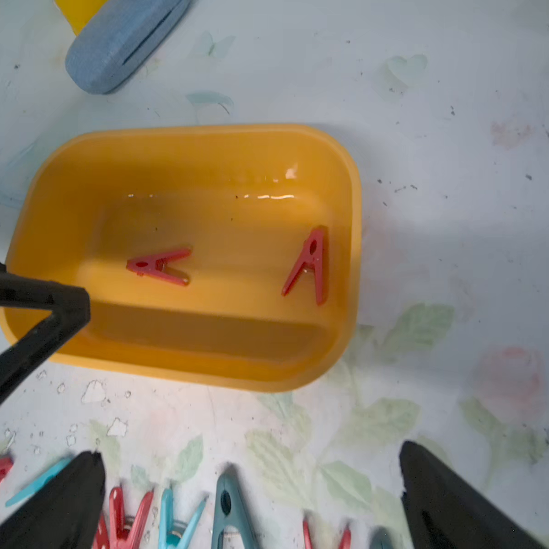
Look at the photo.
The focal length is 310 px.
required lateral move for the red peg at 148,266: left
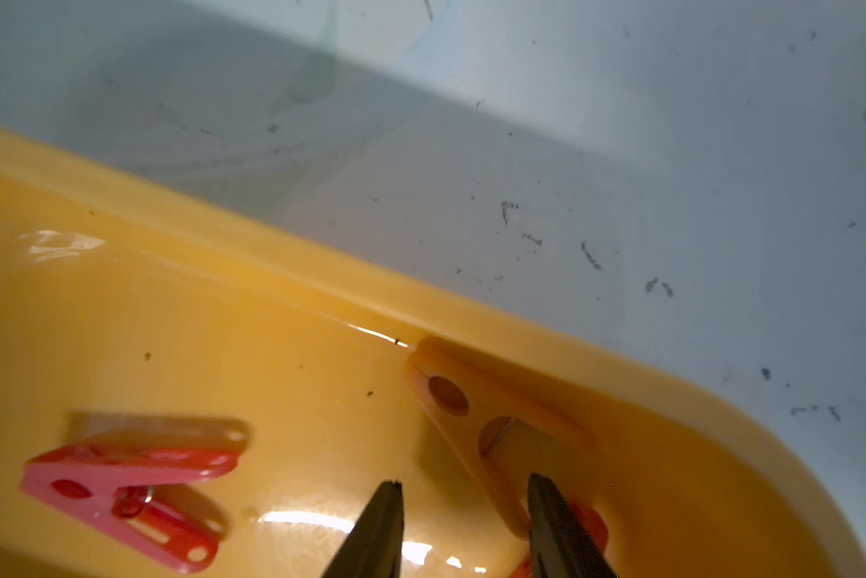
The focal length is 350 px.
required lateral move for the red clothespin at 96,483: left
